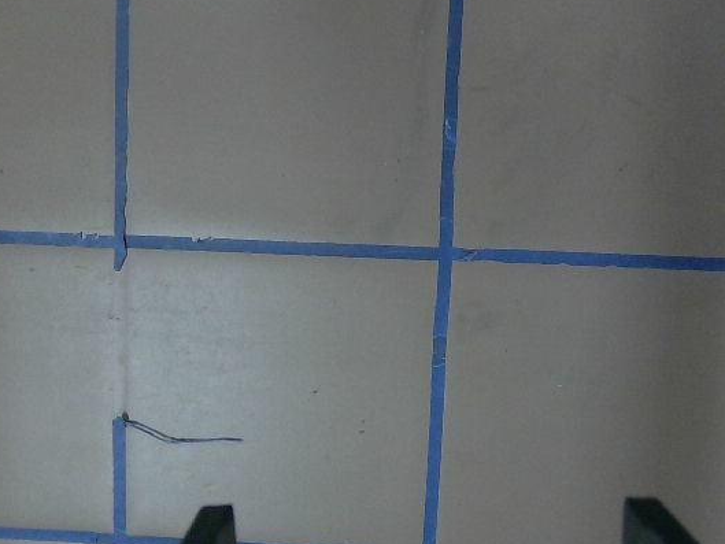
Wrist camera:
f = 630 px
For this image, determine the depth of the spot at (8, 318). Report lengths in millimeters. 497 millimeters
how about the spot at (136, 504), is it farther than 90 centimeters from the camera no
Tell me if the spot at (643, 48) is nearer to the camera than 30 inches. yes
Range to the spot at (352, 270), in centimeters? 47.4 centimeters
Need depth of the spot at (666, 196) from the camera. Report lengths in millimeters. 451 millimeters
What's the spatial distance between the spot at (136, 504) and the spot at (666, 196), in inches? 18.4 inches
